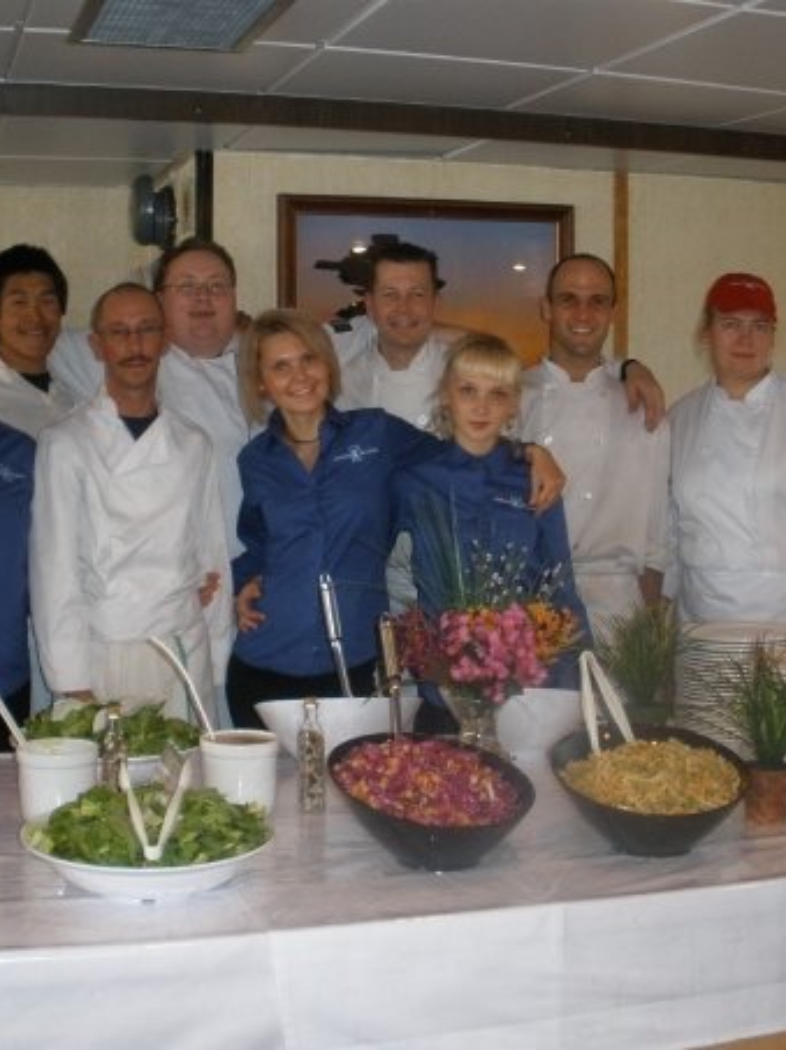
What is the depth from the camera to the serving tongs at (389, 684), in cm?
211.1
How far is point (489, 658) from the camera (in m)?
2.049
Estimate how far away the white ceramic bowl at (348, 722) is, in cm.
222.5
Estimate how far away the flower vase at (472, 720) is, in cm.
210.7
